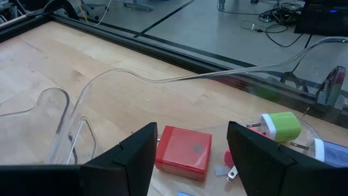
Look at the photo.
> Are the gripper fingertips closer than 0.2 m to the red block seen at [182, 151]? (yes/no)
Yes.
